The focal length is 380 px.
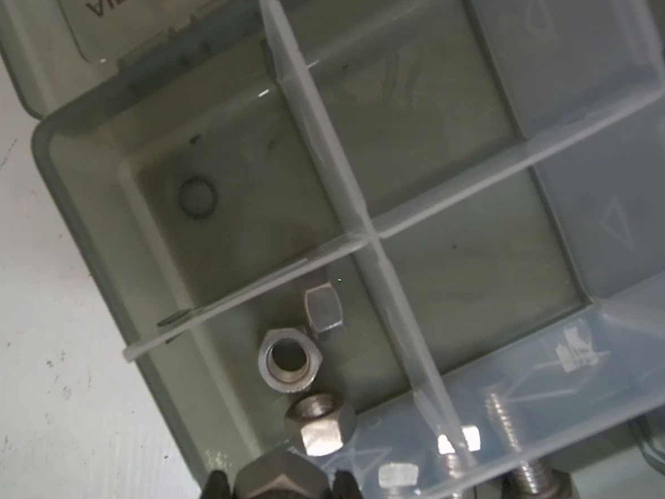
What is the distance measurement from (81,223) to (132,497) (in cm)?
12.1

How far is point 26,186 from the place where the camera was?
14.2 cm

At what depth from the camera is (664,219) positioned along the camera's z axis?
112 mm

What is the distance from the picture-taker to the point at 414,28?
5.88 inches

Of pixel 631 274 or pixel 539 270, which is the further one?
pixel 539 270

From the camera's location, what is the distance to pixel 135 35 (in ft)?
0.406

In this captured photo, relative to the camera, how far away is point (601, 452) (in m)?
0.161

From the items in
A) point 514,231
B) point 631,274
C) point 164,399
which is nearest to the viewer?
point 164,399

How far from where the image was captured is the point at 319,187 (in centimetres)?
15.0

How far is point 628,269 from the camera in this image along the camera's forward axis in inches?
5.15

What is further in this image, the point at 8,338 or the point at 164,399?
the point at 8,338

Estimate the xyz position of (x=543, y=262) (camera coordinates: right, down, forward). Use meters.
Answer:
(0.079, 0.005, 0.156)

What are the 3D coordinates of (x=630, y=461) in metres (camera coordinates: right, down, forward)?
(0.115, 0.079, 0.159)

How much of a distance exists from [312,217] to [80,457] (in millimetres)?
141

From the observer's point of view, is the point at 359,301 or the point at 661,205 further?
the point at 359,301

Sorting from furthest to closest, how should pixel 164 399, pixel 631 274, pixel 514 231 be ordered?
pixel 514 231 → pixel 631 274 → pixel 164 399

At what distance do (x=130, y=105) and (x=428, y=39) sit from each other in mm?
108

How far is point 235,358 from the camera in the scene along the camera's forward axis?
0.148 m

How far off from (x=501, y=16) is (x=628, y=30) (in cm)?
4.7

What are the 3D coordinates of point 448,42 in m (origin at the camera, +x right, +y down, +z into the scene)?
(0.041, -0.070, 0.151)

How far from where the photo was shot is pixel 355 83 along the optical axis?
148 mm

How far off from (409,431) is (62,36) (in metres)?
0.171

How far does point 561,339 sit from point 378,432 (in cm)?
7.3
